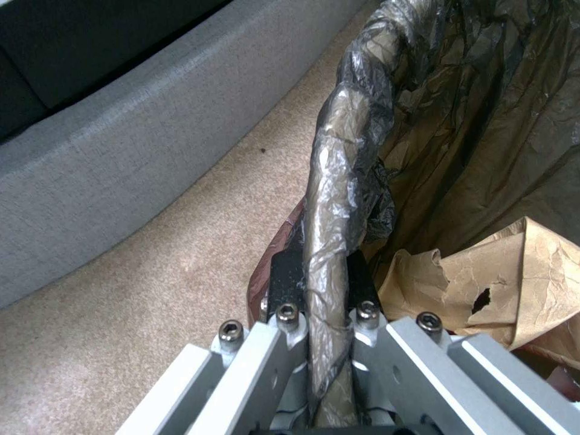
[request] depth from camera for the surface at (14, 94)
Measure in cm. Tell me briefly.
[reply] It's about 31.1 centimeters away.
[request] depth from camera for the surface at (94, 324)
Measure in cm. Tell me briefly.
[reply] It's about 42.0 centimeters away.
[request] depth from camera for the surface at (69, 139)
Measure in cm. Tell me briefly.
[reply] It's about 34.7 centimeters away.
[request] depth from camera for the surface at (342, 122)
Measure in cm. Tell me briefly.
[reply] It's about 11.7 centimeters away.
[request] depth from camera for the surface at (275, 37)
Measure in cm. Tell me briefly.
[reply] It's about 46.8 centimeters away.
